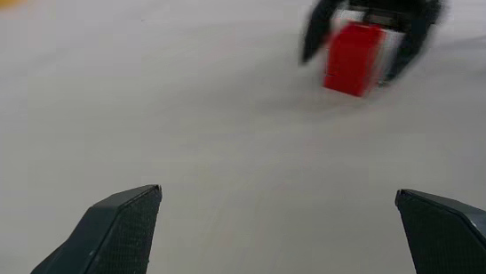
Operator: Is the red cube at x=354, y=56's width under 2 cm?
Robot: no
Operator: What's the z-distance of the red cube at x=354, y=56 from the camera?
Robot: 25.1 cm
